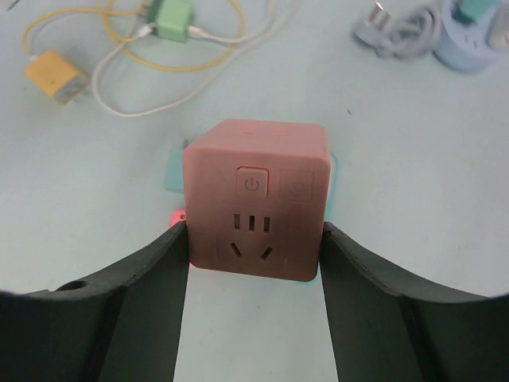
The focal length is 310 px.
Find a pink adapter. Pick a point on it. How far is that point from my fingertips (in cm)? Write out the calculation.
Where the fingertips would meet: pixel (255, 228), depth ~ 14.9 cm
Pink adapter: pixel (257, 174), depth ~ 12.0 cm
Ahead = object depth - fingertip depth = 12.0 - 14.9 = -2.9 cm
Right of the fingertips ~ 0.1 cm
Down from the fingertips ~ -2.4 cm
Total distance = sqrt(ahead**2 + right**2 + down**2) = sqrt((-2.9)**2 + 0.1**2 + (-2.4)**2) = 3.8 cm
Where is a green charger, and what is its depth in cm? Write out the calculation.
Pixel: (172, 16)
Edge pixels: (149, 12), (190, 23)
Size in the image = sqrt((190 - 149)**2 + (23 - 12)**2) = 42 px
True size ~ 4.8 cm
Depth = focal length * true size / size in the image = 310 * 4.8 / 42 = 35.4 cm
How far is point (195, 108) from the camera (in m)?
0.359
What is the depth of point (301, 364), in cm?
31.6
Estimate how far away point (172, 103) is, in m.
0.356
